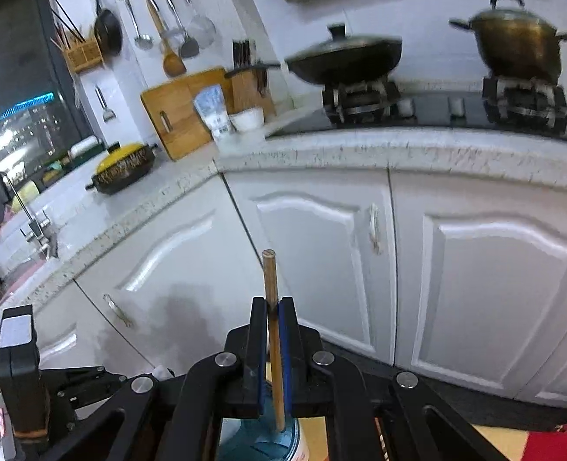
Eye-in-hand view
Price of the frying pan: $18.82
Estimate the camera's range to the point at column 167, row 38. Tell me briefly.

29.3 inches from the camera.

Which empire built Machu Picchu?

The Inca Empire

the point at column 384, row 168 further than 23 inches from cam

no

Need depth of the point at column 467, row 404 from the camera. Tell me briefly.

About 21.3 inches from the camera.

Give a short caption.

Gripper in a white-cabinet kitchen

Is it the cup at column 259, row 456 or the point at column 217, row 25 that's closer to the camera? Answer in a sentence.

The cup at column 259, row 456 is nearer.

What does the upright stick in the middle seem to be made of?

It seems to be made of wood.

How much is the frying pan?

The frying pan costs $18.82.

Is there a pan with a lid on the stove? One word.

Yes

